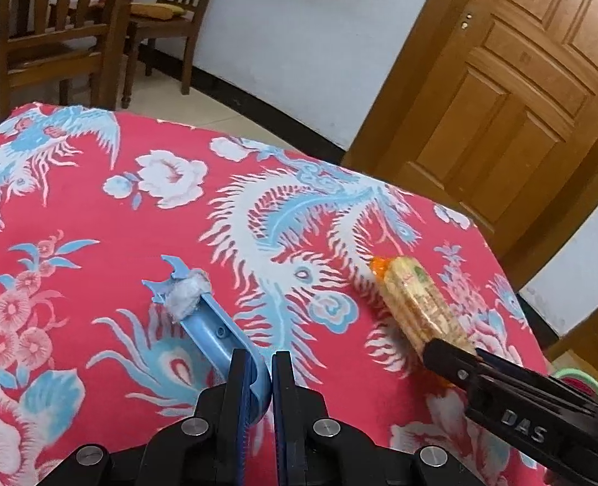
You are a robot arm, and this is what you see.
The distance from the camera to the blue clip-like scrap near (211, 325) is 128 millimetres.
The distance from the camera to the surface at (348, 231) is 287 millimetres.
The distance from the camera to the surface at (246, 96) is 1600 millimetres.
